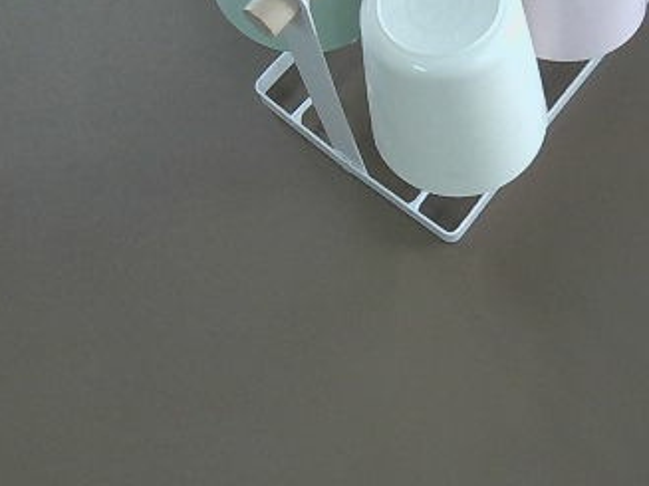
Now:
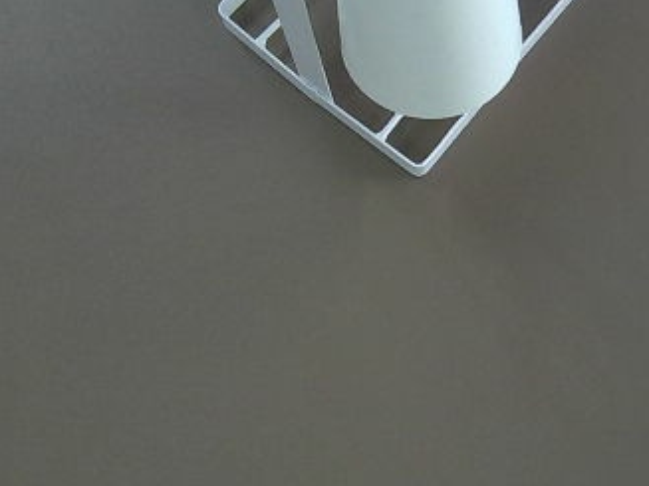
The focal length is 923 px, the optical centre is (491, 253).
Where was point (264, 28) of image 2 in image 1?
[299, 104]
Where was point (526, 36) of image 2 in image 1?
[552, 105]
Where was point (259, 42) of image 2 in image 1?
[294, 117]
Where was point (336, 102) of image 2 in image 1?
[369, 173]
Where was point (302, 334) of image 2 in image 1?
[341, 401]
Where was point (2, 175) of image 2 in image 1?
[54, 253]
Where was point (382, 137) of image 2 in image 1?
[414, 207]
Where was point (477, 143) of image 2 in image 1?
[507, 208]
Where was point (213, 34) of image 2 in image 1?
[251, 109]
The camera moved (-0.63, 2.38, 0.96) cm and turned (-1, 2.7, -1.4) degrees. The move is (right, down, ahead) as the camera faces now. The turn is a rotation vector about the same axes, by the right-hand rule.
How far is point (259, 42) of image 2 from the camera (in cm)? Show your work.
Match in image 1: (294, 117)
Lens distortion: small
With the camera's turn undone = (294, 117) rotated by (1, -2.7, 1.4) degrees = (251, 93)
Disparity in y = 93 - 42 = 51 px
Pixels from centre = 93 - 253 = -160 px
Depth = (focal length × move down - pixels from centre × move ahead) / disparity = (923 × 2.38 - (-160) × 0.96) / 51 = (2196.74 - (-153.6)) / 51 = 2350.34 / 51 = 46.1 cm
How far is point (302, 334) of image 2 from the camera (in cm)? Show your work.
Match in image 1: (341, 401)
Lens distortion: small
With the camera's turn undone = (341, 401) rotated by (1, -2.7, 1.4) degrees = (293, 382)
Disparity in y = 382 - 334 = 48 px
Pixels from centre = 382 - 253 = 129 px
Depth = (focal length × move down - pixels from centre × move ahead) / disparity = (923 × 2.38 - 129 × 0.96) / 48 = (2196.74 - 123.84) / 48 = 2072.9 / 48 = 43.2 cm
